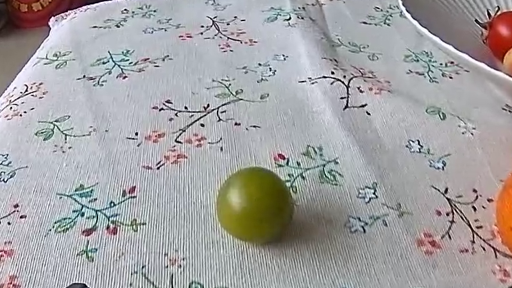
I want a half-size crop that excludes the part of the white ribbed plate near (446, 4). Which half do I discard, left or right? Format: JSON

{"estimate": "right"}

If a printed copy of the photo were rotated by 180 degrees twice, where would the white ribbed plate near (446, 4) be, left or right? Format: JSON

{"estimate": "right"}

